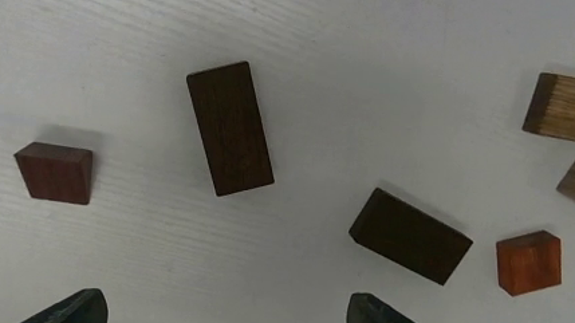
<question>If the small reddish-brown wood block at column 528, row 259 started tipping sideways toward the dark block at column 221, row 91, which side of the small reddish-brown wood block at column 528, row 259, left or right as the camera sees it, would need a brace?
[A] left [B] right</question>
<answer>[A]</answer>
<question>To drag the small reddish-brown wood block at column 528, row 259 away from the centre of the photo, which way should it be pulled, right or left?
[A] right [B] left</question>
<answer>[A]</answer>
